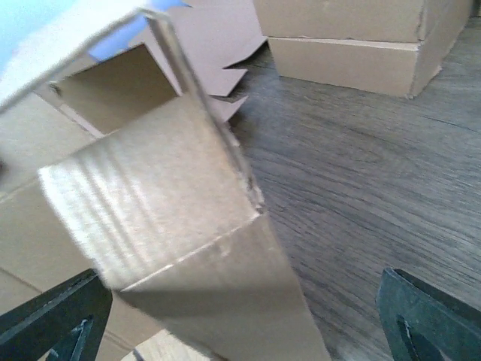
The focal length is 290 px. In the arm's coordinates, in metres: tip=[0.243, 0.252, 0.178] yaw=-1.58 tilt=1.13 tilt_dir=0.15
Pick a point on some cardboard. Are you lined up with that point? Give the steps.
Cardboard: pixel (398, 69)
Going straight down, the gripper lands at: (243, 286)
Error right in the image ≈ 0.129 m
Error up in the image ≈ 0.246 m
Image right, in the arm's axes = (cos(yaw), sin(yaw)) = (cos(-1.58), sin(-1.58)) = (-0.009, -1.000)
Image up, in the arm's axes = (-sin(yaw), cos(yaw)) = (1.000, -0.009)
Move = error right × image right + error up × image up = 0.129 × (-0.009, -1.000) + 0.246 × (1.000, -0.009) = (0.245, -0.131) m
New position = tip + move = (0.243, 0.252) + (0.245, -0.131) = (0.488, 0.121) m
Length of the move = √(0.245² + (-0.131)²) = 0.278 m
Lined up (within 0.02 m)? 0.278 ≥ 0.02, so no
